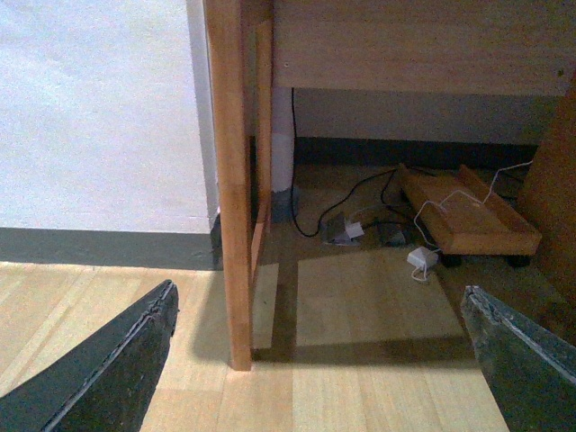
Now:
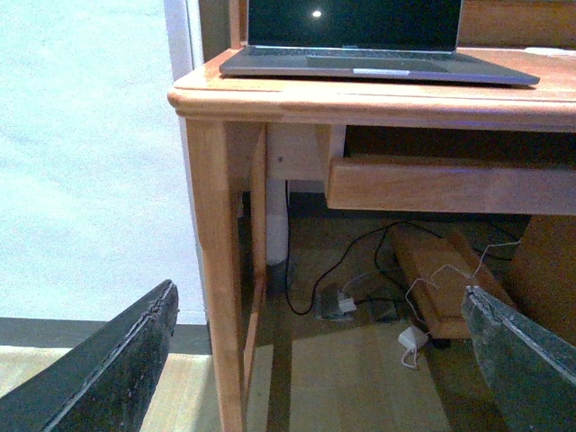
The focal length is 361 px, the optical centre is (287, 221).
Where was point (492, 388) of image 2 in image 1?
on the gripper
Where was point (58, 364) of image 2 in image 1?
on the gripper
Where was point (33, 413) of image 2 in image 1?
on the gripper
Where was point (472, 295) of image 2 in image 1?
on the gripper
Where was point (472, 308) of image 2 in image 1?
on the gripper
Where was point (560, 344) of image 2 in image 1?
on the gripper
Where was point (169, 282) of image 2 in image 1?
on the gripper
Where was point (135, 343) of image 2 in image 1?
on the gripper
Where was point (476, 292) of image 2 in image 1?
on the gripper
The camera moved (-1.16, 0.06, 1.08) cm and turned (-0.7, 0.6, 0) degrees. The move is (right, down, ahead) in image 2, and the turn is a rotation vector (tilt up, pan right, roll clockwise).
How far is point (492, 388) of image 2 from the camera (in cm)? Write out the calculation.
Match in image 1: it moves with the camera, so can't triangulate
Depth ≈ 8.9 cm
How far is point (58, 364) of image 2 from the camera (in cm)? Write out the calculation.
Match in image 1: it moves with the camera, so can't triangulate
Depth ≈ 6.8 cm
